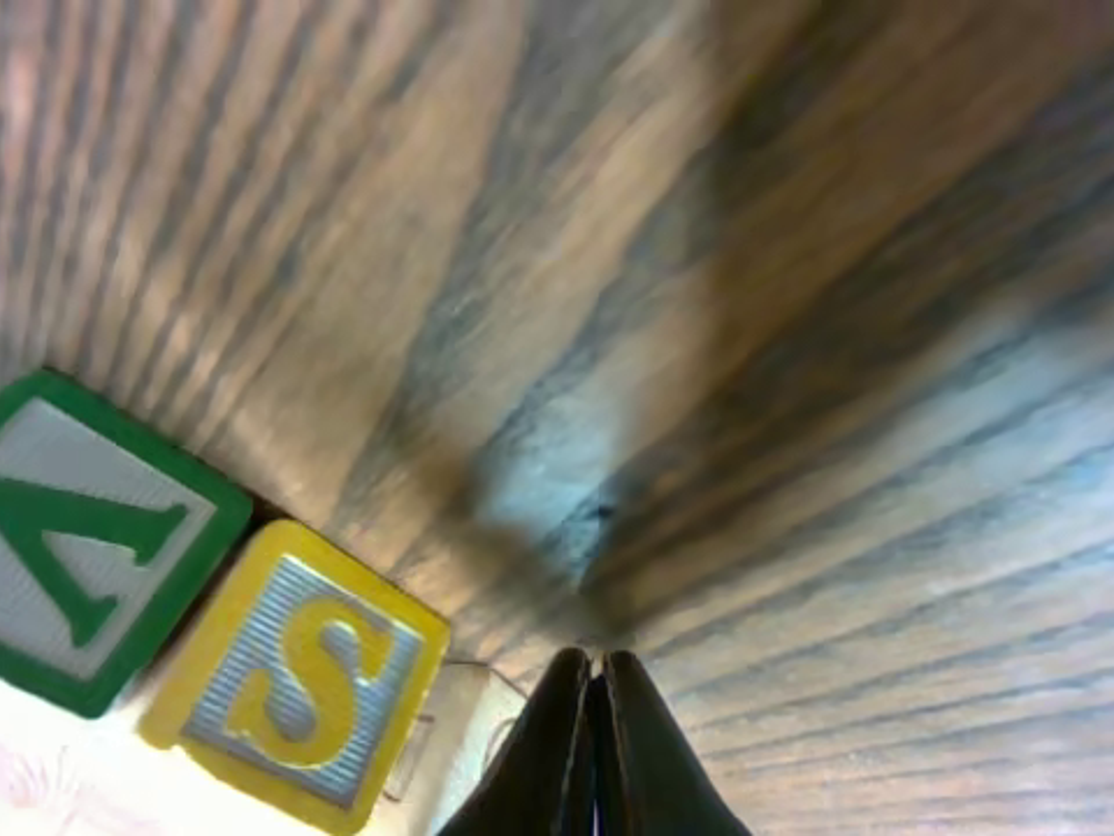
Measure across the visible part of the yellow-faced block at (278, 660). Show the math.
Physical size: about 2.9 cm
Edge pixels: (201, 621), (409, 728)
Size in the image = sqrt((409 - 201)^2 + (728 - 621)^2) = 234 px
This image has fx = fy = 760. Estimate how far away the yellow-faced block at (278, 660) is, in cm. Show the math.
Distance = focal length * physical size / size in the image = 760 * 2.9 / 234 = 9.4 cm
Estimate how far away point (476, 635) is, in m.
0.106
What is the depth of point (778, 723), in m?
0.100
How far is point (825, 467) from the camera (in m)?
0.062
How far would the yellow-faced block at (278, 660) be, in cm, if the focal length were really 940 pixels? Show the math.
Distance = focal length * physical size / size in the image = 940 * 2.9 / 234 = 11.6 cm
